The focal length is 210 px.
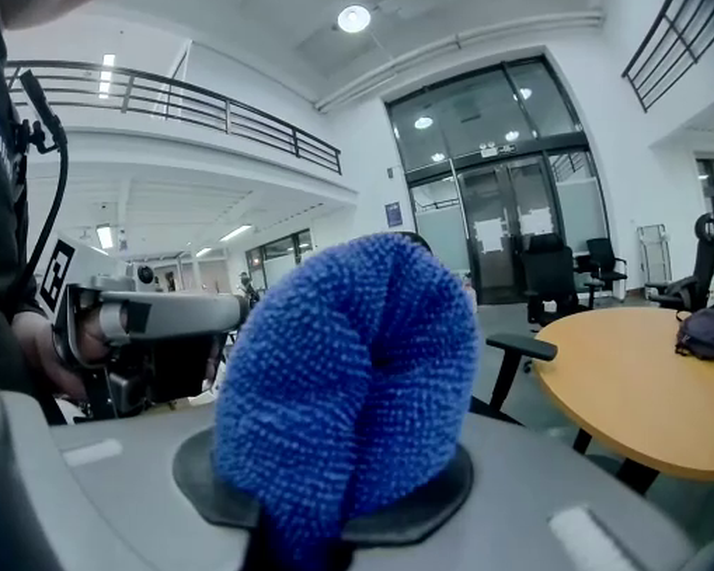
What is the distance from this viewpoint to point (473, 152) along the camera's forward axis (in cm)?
326.7

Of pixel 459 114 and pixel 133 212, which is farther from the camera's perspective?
pixel 459 114

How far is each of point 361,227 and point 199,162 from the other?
317.5 cm

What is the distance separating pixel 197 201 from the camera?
266.6 cm

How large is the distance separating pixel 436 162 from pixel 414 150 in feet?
1.775

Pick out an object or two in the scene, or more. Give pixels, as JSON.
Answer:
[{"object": "blue cloth", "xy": [349, 382]}]

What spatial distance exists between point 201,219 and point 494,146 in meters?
5.484

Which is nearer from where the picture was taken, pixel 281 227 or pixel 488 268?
pixel 488 268

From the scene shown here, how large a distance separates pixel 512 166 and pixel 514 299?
7.464 ft

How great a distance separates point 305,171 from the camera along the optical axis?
9.553 ft

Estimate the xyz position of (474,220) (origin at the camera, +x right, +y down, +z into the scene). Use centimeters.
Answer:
(211.6, -112.9, 354.3)

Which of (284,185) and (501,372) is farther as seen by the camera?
(284,185)

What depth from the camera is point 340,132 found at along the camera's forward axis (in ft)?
13.587

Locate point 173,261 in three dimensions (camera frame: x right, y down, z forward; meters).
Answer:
(-1.924, -0.254, 1.753)

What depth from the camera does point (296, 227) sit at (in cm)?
516.6

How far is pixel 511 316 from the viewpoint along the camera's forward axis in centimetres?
290.5

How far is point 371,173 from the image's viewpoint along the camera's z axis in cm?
401.4

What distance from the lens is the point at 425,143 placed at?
371.8 cm
